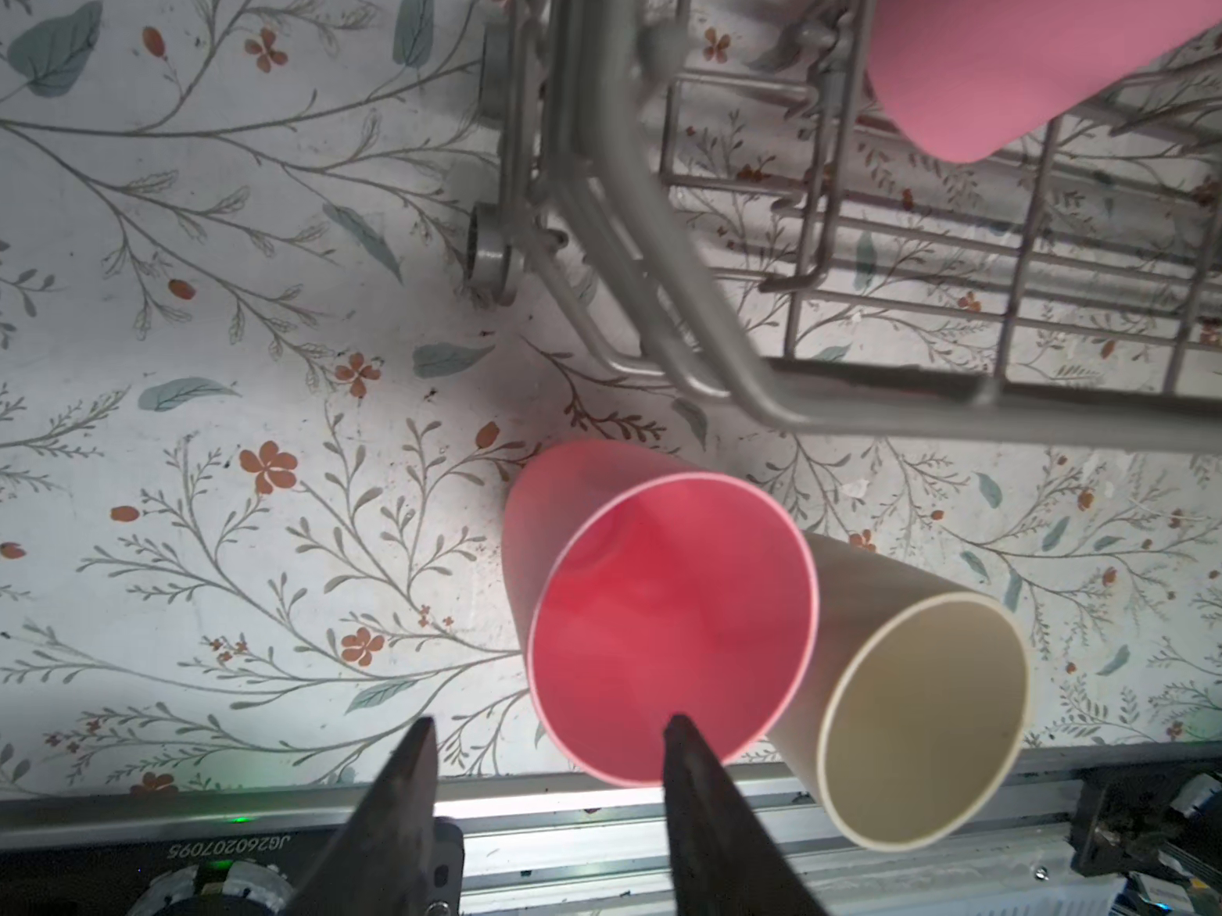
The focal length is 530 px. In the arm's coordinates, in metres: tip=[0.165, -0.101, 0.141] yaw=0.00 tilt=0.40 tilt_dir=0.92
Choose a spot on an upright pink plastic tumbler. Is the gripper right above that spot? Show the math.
Upright pink plastic tumbler: pixel (672, 620)
Going straight down, the gripper lands at: (519, 658)
Offset right in the picture ≈ 0.066 m
Offset up in the picture ≈ -0.023 m, after correcting for the viewing angle (in raw pixels, the point is above the landing spot)
Picture right, in the arm's axes = (cos(yaw), sin(yaw)) = (cos(0.00), sin(0.00)) = (1.000, 0.000)
Picture up, in the arm's axes = (-sin(yaw), cos(yaw)) = (0.000, 1.000)
Move = offset right × picture right + offset up × picture up = 0.066 × (1.000, 0.000) + (-0.023) × (0.000, 1.000) = (0.066, -0.023) m
Target = tip + move = (0.165, -0.101) + (0.066, -0.023) = (0.231, -0.124) m
Distance to move = √(0.066² + (-0.023)²) = 0.070 m
Lined up (within 0.02 m)? 0.070 ≥ 0.02, so no
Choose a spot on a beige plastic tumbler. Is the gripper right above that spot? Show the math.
Beige plastic tumbler: pixel (927, 708)
Going straight down, the gripper lands at: (519, 658)
Offset right in the picture ≈ 0.147 m
Offset up in the picture ≈ -0.048 m
Picture right, in the arm's axes = (cos(yaw), sin(yaw)) = (cos(0.00), sin(0.00)) = (1.000, 0.000)
Picture up, in the arm's axes = (-sin(yaw), cos(yaw)) = (0.000, 1.000)
Move = offset right × picture right + offset up × picture up = 0.147 × (1.000, 0.000) + (-0.048) × (0.000, 1.000) = (0.147, -0.048) m
Target = tip + move = (0.165, -0.101) + (0.147, -0.048) = (0.312, -0.149) m
Distance to move = √(0.147² + (-0.048)²) = 0.155 m
Lined up (within 0.02 m)? 0.155 ≥ 0.02, so no
